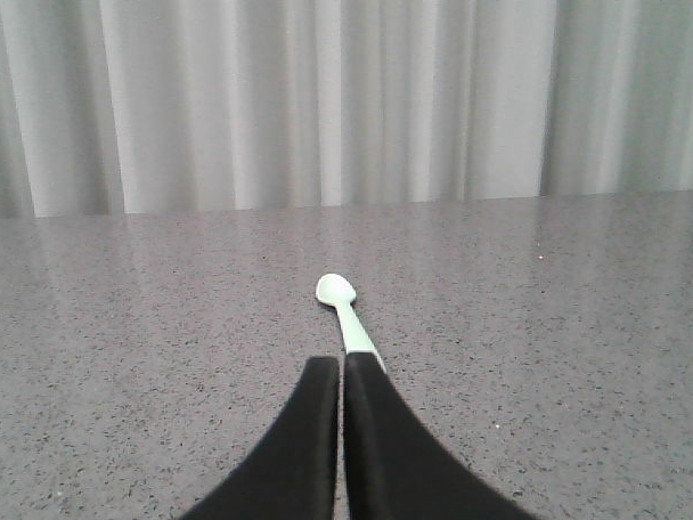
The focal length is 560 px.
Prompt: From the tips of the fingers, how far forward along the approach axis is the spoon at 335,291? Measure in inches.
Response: Roughly 12.5in

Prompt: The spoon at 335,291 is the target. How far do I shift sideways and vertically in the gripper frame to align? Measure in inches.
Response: 0.2in right; 5.2in down

